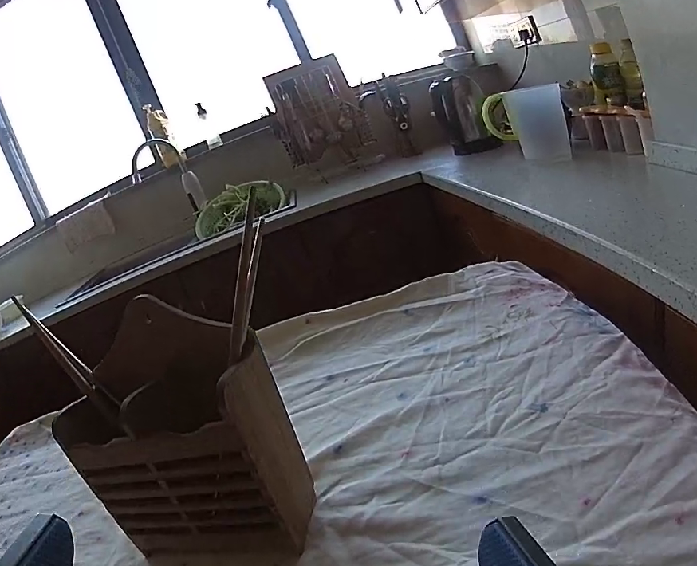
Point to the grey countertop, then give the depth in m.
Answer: (x=662, y=220), 0.501 m
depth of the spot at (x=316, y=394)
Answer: Estimated at 0.486 m.
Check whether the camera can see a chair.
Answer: no
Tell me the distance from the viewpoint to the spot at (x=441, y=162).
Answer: The spot at (x=441, y=162) sits about 1.319 m away.
